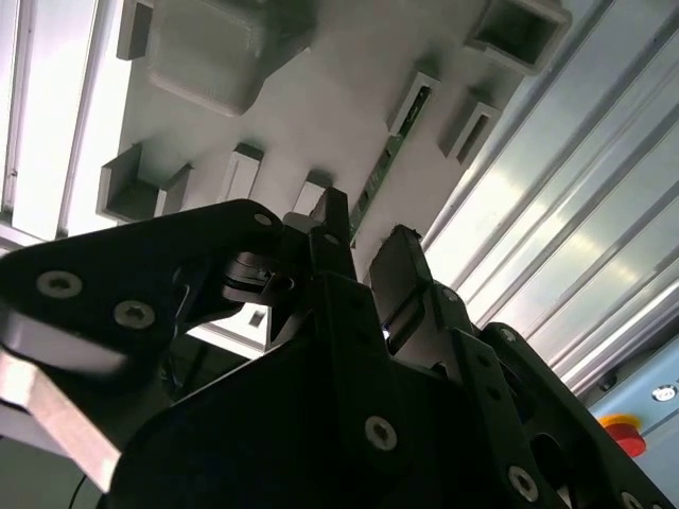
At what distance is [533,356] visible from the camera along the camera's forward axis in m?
0.116

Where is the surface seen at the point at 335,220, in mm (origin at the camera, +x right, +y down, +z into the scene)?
(-1, -10, 134)

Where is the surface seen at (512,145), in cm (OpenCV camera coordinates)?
(10.9, -6.5, 26.0)

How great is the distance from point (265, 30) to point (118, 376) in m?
0.088

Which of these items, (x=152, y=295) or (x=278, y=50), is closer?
(x=152, y=295)

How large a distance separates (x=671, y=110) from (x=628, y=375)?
0.655 feet

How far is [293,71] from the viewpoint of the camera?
0.773 feet

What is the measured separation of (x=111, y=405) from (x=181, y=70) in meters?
0.085

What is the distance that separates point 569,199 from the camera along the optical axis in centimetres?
27.6

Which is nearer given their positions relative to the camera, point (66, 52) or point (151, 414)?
point (151, 414)

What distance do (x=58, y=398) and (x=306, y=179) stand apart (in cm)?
21.4

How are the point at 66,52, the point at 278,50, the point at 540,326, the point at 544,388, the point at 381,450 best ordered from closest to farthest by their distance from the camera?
1. the point at 381,450
2. the point at 544,388
3. the point at 278,50
4. the point at 66,52
5. the point at 540,326

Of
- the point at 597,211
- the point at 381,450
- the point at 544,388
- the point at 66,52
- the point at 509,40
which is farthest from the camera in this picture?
the point at 597,211

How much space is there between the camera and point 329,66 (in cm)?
23.4

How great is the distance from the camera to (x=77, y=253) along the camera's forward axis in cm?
7.6

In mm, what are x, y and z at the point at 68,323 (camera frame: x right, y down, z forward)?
(-41, 11, 64)

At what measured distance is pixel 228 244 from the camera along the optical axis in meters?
0.099

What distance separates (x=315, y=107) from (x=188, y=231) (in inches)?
6.75

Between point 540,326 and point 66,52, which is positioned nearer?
point 66,52

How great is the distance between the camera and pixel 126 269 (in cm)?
7.8

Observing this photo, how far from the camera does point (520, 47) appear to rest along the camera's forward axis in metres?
0.212

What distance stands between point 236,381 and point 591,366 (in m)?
0.371

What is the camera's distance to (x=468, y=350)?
0.314 ft
